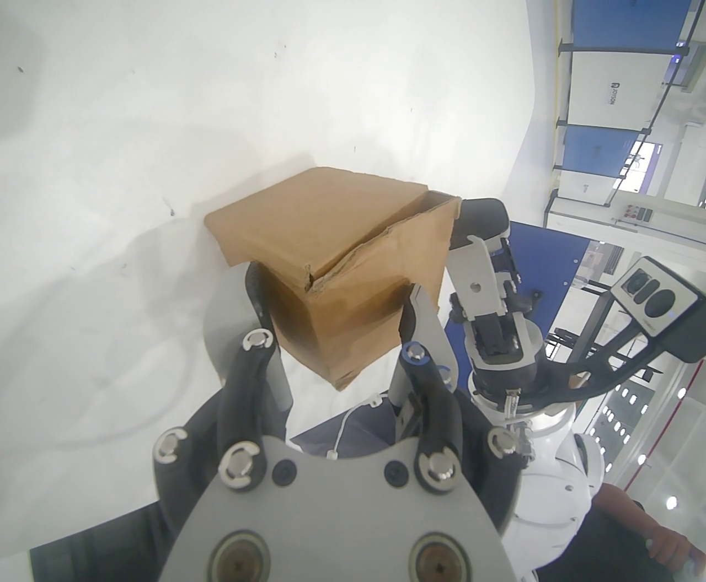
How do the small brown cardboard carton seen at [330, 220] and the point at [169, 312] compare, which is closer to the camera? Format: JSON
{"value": "small brown cardboard carton seen at [330, 220]"}
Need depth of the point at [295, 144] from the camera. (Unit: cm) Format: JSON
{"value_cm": 15.9}
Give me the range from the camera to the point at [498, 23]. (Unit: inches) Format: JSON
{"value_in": 11.0}
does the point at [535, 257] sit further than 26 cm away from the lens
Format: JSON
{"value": true}
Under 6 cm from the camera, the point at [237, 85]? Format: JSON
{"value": false}
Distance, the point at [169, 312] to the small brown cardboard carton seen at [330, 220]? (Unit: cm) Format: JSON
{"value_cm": 10.0}
